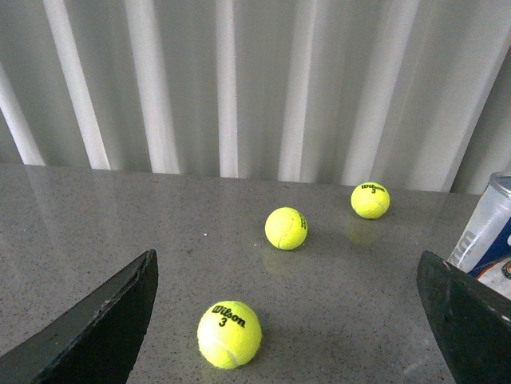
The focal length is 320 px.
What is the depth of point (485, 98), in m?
0.592
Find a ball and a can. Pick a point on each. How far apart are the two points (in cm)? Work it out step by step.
Ball: pixel (229, 334), depth ~ 31.4 cm
Can: pixel (489, 236), depth ~ 32.0 cm
Gap across the image ~ 27.9 cm
Depth gap = 32.0 - 31.4 = 0.6 cm
Total distance = sqrt(gap across the image**2 + depth gap**2) = sqrt(27.9**2 + 0.6**2) = 27.9 cm
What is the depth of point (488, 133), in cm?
64.9
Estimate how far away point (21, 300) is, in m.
0.405
